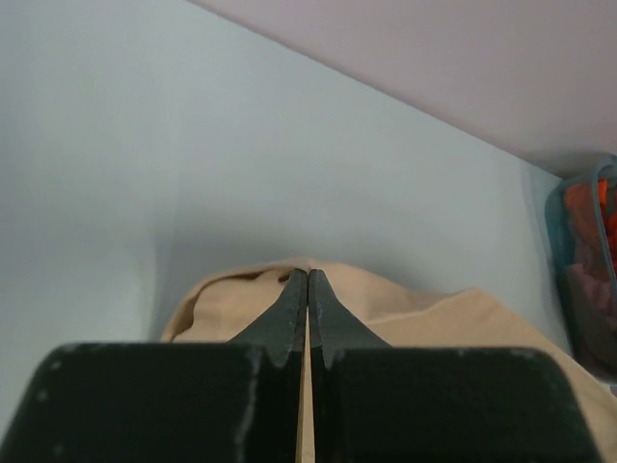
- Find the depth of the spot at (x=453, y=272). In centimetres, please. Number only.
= 38.0
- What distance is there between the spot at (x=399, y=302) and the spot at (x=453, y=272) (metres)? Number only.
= 0.109
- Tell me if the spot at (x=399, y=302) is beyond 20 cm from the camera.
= Yes
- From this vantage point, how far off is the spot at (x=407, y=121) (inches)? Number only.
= 14.3
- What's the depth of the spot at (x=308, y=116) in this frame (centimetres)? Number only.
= 27.8
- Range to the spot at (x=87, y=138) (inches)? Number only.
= 7.1
